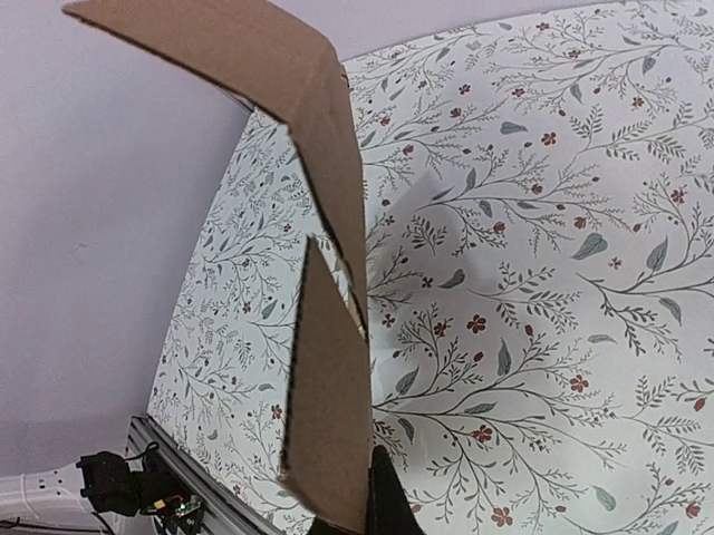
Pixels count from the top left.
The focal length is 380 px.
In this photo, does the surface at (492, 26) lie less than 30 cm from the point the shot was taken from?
No
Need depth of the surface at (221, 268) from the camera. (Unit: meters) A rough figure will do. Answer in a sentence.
The camera sees the surface at (221, 268) at a depth of 0.60 m.
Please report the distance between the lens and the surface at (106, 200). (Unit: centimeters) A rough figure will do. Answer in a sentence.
The camera sees the surface at (106, 200) at a depth of 58 cm.
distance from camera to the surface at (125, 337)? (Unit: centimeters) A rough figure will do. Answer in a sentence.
Along the camera's viewing axis, the surface at (125, 337) is 62 cm out.
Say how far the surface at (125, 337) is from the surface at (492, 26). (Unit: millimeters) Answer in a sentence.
The vector from the surface at (125, 337) to the surface at (492, 26) has a length of 807 mm.
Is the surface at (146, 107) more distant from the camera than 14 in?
Yes
